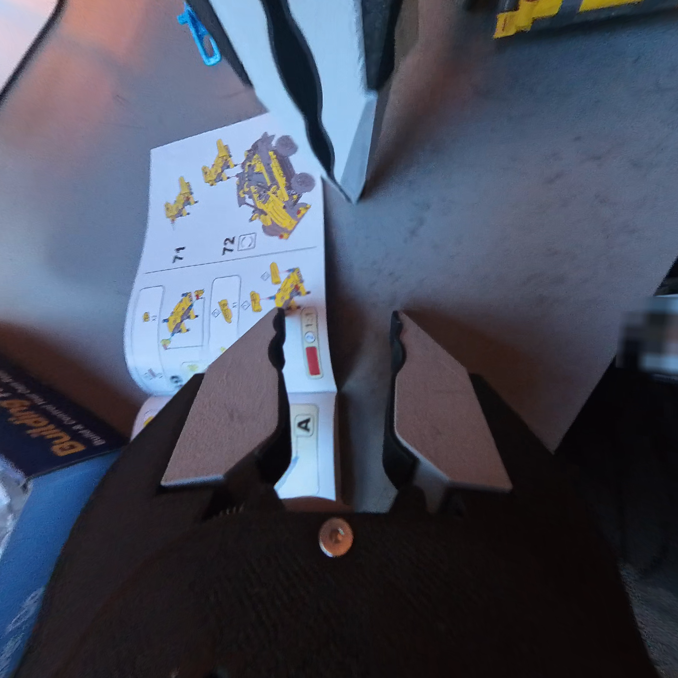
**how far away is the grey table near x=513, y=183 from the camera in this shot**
14.6 cm.

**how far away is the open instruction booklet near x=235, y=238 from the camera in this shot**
17.7 cm.

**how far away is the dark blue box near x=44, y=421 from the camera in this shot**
16.8 cm.

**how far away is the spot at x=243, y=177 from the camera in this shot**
18.2 cm.

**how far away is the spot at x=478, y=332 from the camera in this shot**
14.4 cm.

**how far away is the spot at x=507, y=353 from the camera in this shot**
14.0 cm.

